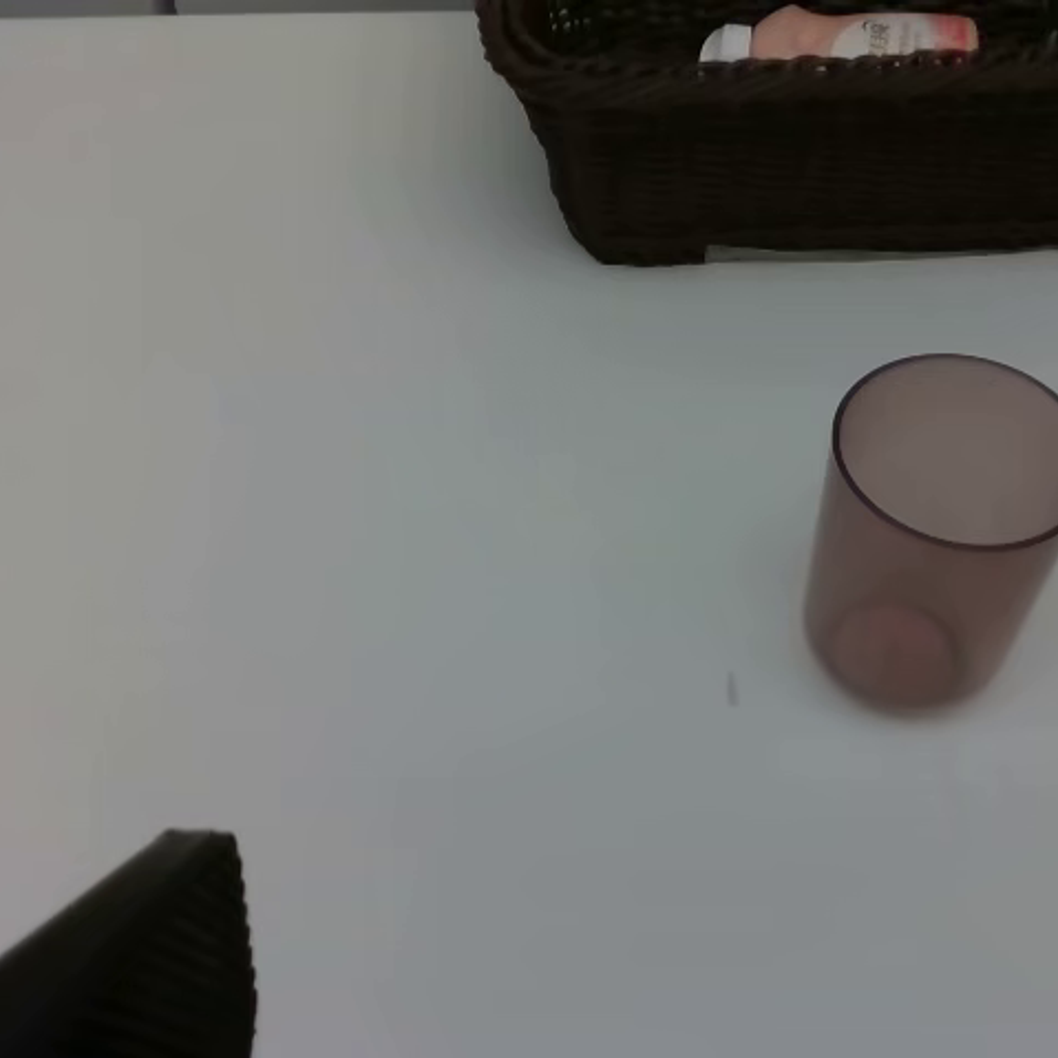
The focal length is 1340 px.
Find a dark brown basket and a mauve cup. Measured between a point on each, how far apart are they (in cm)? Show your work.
Dark brown basket: at (1019, 144), depth ~ 49.0 cm
Mauve cup: at (959, 480), depth ~ 39.3 cm
Difference in the image plane ~ 13.3 cm
Depth difference = 49.0 - 39.3 = 9.7 cm
Distance = sqrt(difference in the image plane**2 + depth difference**2) = sqrt(13.3**2 + 9.7**2) = 16.5 cm
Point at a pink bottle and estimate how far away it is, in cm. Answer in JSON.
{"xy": [774, 43], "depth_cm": 56.2}
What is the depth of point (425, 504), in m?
0.453
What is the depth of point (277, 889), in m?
0.369
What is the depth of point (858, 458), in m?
0.382
